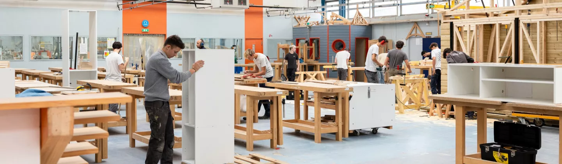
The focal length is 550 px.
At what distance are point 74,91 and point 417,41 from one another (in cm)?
1554

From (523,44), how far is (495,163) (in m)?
5.45

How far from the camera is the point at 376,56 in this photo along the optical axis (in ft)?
38.3

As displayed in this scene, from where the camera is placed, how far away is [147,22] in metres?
20.0

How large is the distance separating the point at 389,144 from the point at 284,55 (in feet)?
43.5

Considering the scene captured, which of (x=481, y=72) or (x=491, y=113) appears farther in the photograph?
(x=491, y=113)

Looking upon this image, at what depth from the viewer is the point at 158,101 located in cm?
550

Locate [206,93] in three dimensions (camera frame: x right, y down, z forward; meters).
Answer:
(-0.78, 0.12, 5.78)

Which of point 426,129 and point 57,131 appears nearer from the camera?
point 57,131

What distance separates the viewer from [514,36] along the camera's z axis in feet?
32.9

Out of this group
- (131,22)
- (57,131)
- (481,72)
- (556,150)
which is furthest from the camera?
(131,22)

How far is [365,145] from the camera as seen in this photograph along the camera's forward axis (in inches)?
307

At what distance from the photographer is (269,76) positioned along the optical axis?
10469 millimetres

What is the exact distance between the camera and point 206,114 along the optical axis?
584 cm

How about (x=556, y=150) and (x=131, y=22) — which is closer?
(x=556, y=150)

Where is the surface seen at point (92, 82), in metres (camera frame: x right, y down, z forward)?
(-3.06, 0.01, 8.96)

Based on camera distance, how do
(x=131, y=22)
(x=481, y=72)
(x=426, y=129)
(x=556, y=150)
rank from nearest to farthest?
(x=481, y=72)
(x=556, y=150)
(x=426, y=129)
(x=131, y=22)

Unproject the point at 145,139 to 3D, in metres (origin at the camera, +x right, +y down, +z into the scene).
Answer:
(-1.72, 0.73, 7.02)

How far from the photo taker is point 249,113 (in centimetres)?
738

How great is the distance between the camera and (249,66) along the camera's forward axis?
19969 millimetres

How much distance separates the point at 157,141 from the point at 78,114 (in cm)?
271

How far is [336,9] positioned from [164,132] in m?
18.7

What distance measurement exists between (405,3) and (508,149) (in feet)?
49.5
